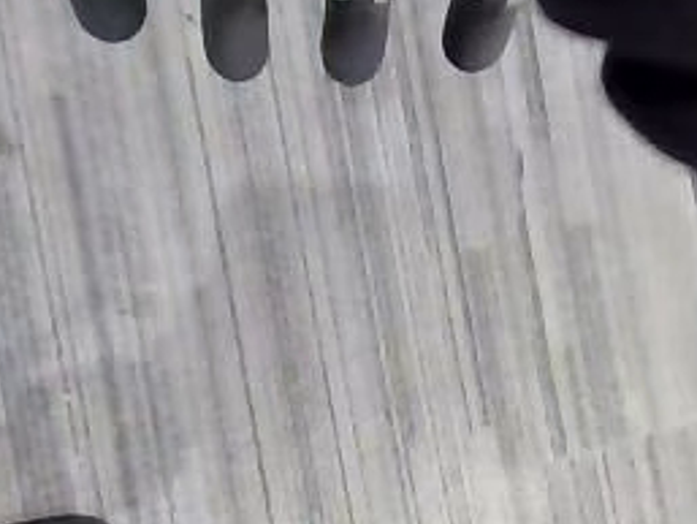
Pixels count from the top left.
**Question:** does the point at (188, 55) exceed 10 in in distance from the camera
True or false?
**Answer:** True

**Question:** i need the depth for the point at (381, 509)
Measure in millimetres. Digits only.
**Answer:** 671

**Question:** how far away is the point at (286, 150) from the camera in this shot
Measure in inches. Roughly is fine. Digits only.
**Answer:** 26

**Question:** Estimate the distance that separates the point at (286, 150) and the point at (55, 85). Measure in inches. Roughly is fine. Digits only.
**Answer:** 7

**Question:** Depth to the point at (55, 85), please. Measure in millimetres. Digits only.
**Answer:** 614

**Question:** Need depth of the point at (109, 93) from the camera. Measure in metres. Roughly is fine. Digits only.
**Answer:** 0.63

